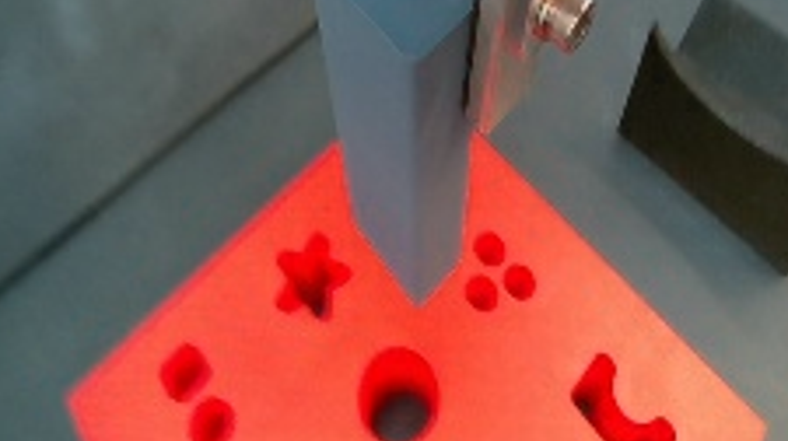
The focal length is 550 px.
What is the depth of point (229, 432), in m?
0.267
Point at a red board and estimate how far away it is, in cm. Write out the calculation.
Pixel: (569, 435)
Endpoints: (99, 364), (705, 364)
Apparent size = 705 - 99 = 606 px
Physical size ≈ 29.1 cm
Depth = focal length × physical size / apparent size = 550 × 29.1 / 606 = 26.4 cm
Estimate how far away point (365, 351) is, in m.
0.265
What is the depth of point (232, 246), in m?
0.295
